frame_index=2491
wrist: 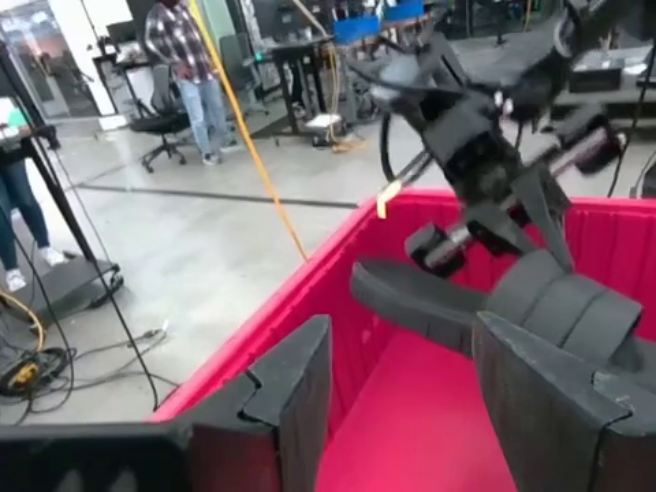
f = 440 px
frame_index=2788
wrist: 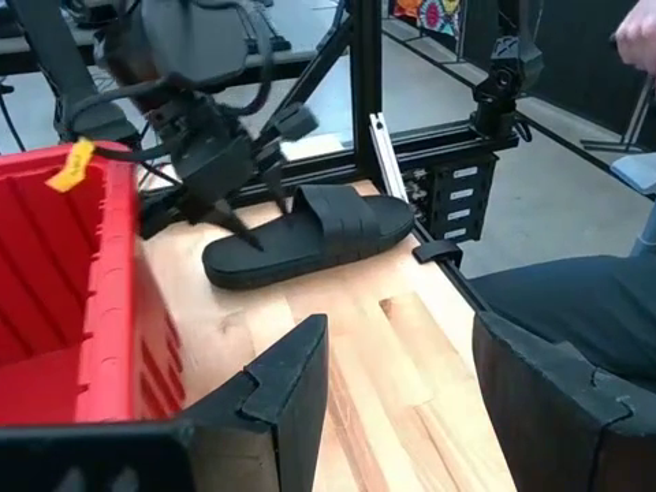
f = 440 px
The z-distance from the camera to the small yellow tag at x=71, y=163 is 13.1 inches.
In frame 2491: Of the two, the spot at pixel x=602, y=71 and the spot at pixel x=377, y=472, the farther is the spot at pixel x=602, y=71.
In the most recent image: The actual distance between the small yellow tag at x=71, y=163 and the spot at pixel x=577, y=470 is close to 14.2 inches.
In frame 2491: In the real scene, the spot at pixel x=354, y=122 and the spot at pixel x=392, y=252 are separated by 179.8 inches, point to point.
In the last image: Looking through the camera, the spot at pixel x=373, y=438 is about 14.7 inches away.
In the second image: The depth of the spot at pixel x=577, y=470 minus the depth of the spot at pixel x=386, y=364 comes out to -14.6 inches.
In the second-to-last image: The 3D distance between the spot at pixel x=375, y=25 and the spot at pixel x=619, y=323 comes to 211.1 inches.
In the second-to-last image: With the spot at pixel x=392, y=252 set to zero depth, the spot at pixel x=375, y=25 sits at 171.9 inches.
